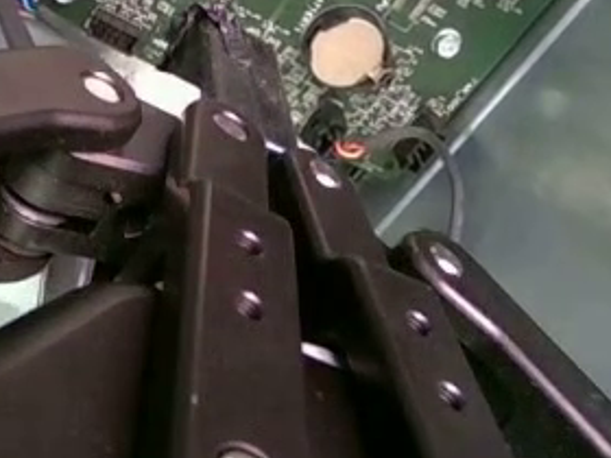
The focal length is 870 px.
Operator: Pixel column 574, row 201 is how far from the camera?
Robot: 20.6 cm
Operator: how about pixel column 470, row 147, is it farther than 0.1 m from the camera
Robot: Yes
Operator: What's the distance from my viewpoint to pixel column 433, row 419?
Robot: 8.8 cm
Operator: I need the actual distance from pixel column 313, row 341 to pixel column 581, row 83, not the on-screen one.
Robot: 13.5 cm
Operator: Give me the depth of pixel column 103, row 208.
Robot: 11.4 cm
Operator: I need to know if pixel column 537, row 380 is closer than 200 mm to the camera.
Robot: Yes
